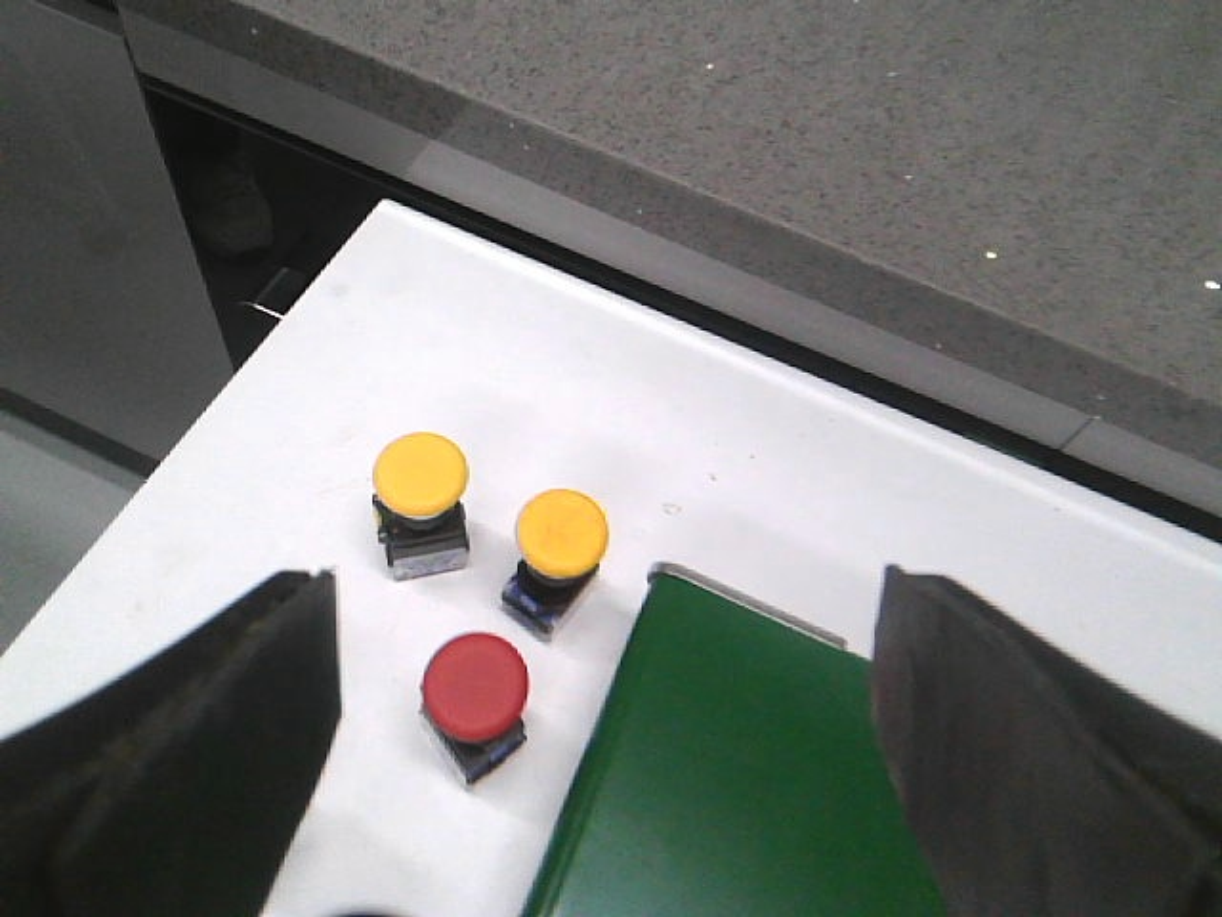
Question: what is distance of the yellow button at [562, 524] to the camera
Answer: 37.5 cm

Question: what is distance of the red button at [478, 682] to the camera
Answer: 33.7 cm

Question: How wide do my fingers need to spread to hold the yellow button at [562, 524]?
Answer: 3.6 cm

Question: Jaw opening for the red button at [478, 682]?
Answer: 3.7 cm

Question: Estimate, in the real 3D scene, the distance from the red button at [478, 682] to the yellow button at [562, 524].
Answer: 7.1 cm

